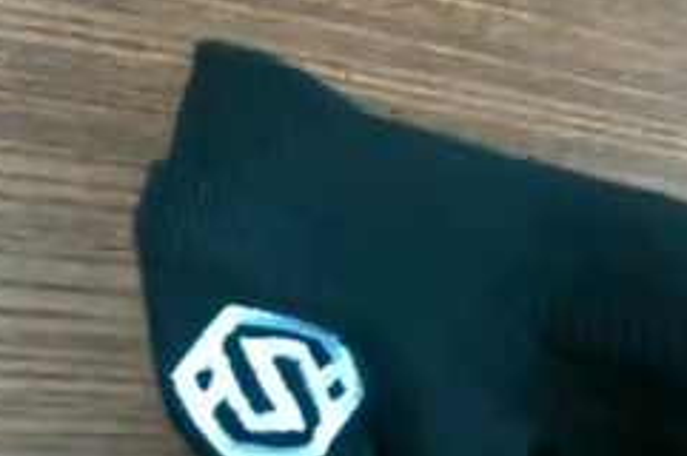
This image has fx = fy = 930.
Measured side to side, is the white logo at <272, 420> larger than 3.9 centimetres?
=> No.
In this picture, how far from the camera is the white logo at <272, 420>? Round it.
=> About 4 inches.
